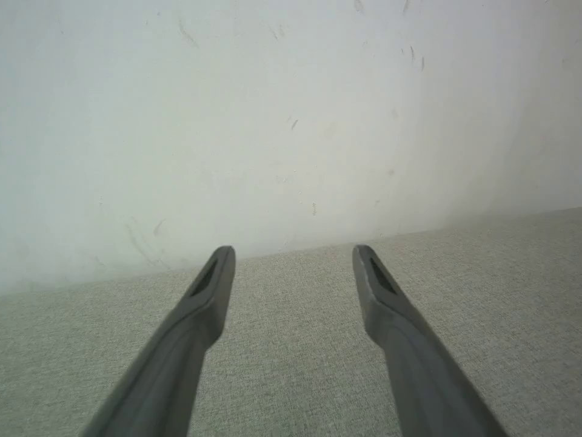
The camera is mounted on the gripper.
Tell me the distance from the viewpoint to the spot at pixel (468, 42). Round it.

About 39 cm.

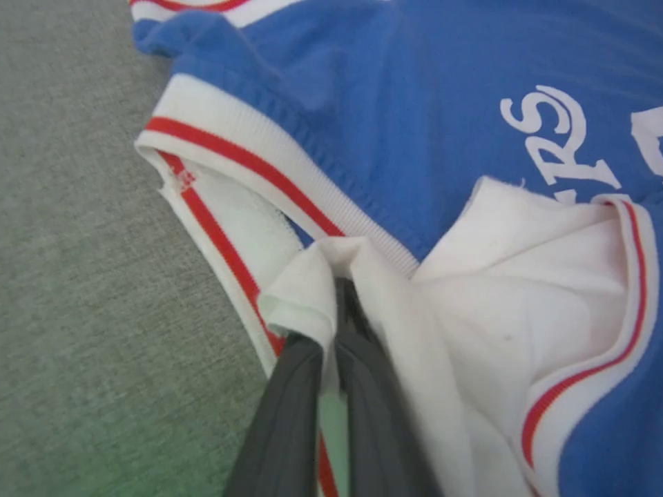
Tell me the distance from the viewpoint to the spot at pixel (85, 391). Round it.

About 9 cm.

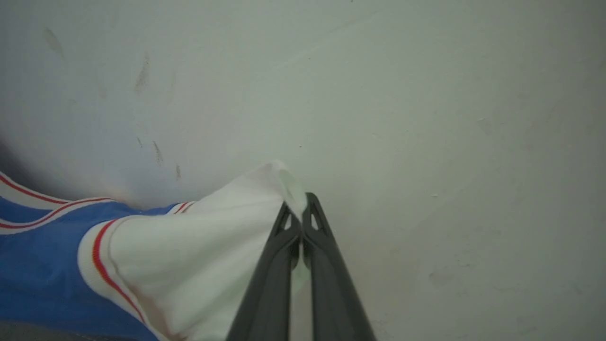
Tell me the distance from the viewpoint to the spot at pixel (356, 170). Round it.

About 16 cm.

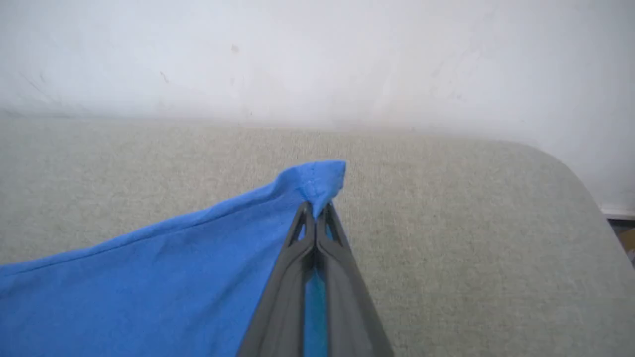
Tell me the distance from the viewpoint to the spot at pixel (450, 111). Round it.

About 37 cm.

